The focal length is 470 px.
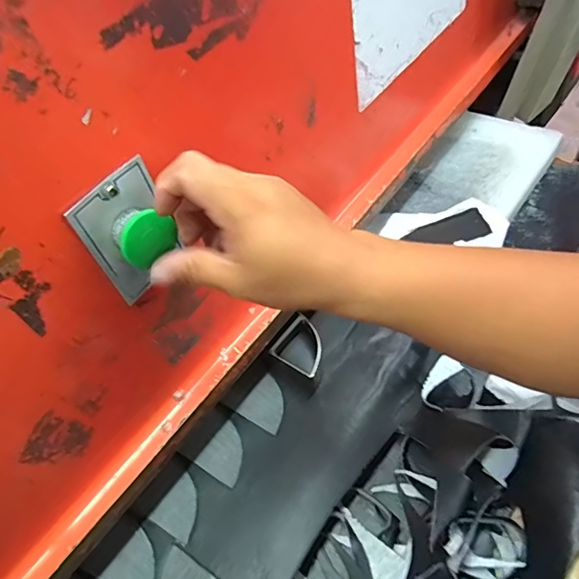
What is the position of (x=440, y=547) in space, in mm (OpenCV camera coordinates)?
(122, 208, 375)

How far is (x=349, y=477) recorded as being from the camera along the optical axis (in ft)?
1.432

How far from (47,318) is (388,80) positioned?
416mm

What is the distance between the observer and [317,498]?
1.397 ft

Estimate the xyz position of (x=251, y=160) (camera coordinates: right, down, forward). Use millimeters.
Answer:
(-31, -106, 384)

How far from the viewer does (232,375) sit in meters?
0.446

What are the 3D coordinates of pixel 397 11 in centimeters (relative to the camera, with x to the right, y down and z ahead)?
(10.7, -27.7, 46.4)

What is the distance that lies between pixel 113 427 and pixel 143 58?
27.5cm

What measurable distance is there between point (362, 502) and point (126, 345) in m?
0.266

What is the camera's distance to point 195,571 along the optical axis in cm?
40.1

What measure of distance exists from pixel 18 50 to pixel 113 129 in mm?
63

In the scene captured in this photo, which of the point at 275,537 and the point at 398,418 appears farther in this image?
the point at 398,418

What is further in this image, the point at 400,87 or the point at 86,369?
the point at 400,87

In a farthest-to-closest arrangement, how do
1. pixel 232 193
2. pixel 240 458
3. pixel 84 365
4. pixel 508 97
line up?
pixel 508 97 > pixel 240 458 > pixel 84 365 > pixel 232 193

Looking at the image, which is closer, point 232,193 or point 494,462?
point 232,193

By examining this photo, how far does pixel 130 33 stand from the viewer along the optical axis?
25.8 centimetres

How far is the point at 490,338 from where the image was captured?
0.924 feet

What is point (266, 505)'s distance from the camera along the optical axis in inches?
16.82

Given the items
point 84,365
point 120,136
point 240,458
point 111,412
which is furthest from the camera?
point 240,458

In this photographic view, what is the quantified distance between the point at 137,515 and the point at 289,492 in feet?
0.468

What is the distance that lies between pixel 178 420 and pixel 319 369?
6.07 inches

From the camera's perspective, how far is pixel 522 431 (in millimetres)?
392

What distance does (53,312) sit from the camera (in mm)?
290
